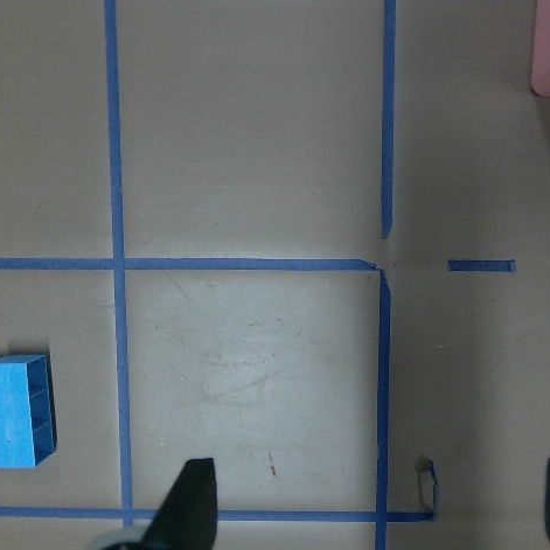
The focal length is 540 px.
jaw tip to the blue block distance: 17 inches
